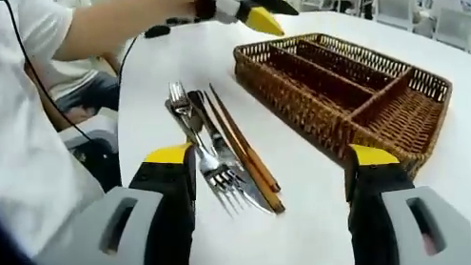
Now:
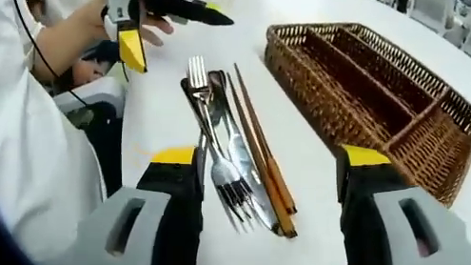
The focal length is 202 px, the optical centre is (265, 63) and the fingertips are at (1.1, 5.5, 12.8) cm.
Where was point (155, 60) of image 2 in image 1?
[139, 90]
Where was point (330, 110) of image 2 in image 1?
[295, 101]
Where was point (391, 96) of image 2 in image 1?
[354, 84]
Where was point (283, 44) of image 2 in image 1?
[248, 59]
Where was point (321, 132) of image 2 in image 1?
[291, 124]
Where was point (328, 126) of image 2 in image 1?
[297, 116]
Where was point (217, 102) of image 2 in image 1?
[198, 115]
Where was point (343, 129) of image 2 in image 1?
[310, 116]
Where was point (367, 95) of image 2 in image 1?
[331, 89]
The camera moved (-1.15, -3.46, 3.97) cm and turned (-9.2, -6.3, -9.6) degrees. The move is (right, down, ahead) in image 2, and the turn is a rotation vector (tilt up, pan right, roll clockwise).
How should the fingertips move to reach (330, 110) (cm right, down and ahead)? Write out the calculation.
Same point in image 1: (295, 101)
Lens distortion: small
With the camera's turn undone = (295, 101) rotated by (9.2, 6.3, 9.6) degrees = (313, 75)
Parallax in y = 75 - 110 = -35 px
Pixels from centre = 75 - 63 = 12 px
Depth = (focal length × move down - pixels from centre × move ahead) / parallax = (202 × (-3.46) - 12 × 3.97) / (-35) = (-698.92 - 47.64) / (-35) = -746.56 / (-35) = 21.3 cm
Right of the camera ≈ 7.3 cm
Down from the camera ≈ 5.2 cm
Offset = (right, down, depth) - fingertips = (7.3, 5.2, 21.3) - (1.1, 5.5, 12.8) = (6.2, -0.3, 8.5) cm
Would the fingertips close on that exact spot? no
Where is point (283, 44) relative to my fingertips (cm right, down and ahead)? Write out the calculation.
Same point in image 1: (248, 59)
Lens distortion: small
With the camera's turn undone = (248, 59) rotated by (9.2, 6.3, 9.6) degrees = (274, 25)
Parallax in y = 25 - 44 = -19 px
Pixels from centre = 25 - 63 = -38 px
Depth = (focal length × move down - pixels from centre × move ahead) / parallax = (202 × (-3.46) - (-38) × 3.97) / (-19) = (-698.92 - (-150.86)) / (-19) = -548.06 / (-19) = 28.8 cm
Right of the camera = (x - centre x) × depth / focal length = (283 - 265) × 28.8 / 202 = 2.6 cm
Down from the camera = (y - centre y) × depth / focal length = (44 - 63) × 28.8 / 202 = -2.7 cm
Offset = (right, down, depth) - fingertips = (2.6, -2.7, 28.8) - (1.1, 5.5, 12.8) = (1.5, -8.2, 16.0) cm
Would the fingertips close on that exact spot? no
